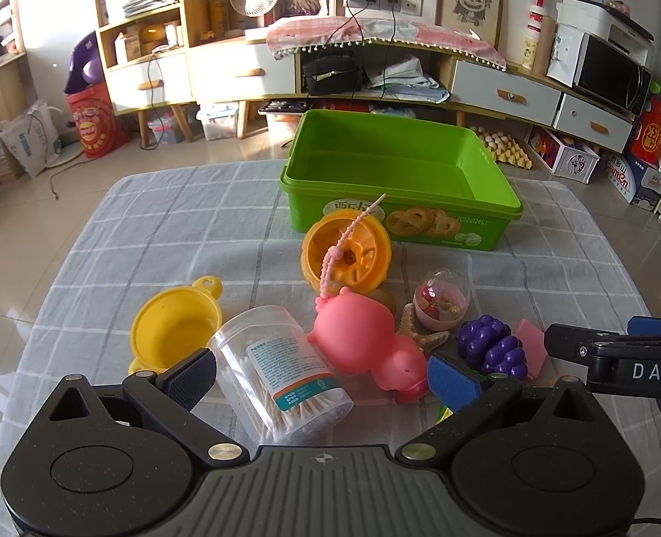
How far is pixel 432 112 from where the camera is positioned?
1298mm

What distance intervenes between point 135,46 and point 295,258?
127.5 cm

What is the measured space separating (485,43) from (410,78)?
347 millimetres

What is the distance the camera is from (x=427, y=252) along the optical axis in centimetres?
33.9

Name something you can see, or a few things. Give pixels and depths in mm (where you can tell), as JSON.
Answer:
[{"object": "checked worktop", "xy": [158, 229], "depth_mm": 357}, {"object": "pink rubber toy", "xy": [364, 343], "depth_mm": 203}, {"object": "orange wheel-shaped toy", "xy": [347, 251]}, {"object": "yellow funnel", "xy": [175, 326], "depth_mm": 263}, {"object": "empty green biscuit box", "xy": [399, 185]}]

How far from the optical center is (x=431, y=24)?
1.031m

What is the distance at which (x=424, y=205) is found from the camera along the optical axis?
11.90 inches

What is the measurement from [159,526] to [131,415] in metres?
0.056

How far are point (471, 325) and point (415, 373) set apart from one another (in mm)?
72

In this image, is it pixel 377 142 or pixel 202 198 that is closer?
pixel 202 198

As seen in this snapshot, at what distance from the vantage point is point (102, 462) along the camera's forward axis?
0.045 metres

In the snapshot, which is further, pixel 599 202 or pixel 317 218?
pixel 599 202

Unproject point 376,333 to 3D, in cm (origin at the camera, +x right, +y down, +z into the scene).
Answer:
(2.9, 4.2, 20.7)

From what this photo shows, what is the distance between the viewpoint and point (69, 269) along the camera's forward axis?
1.026 ft

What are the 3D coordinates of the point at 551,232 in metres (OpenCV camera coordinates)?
(0.310, -0.054, 0.384)

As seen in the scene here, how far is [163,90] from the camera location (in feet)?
3.281

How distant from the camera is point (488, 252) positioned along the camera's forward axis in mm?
348
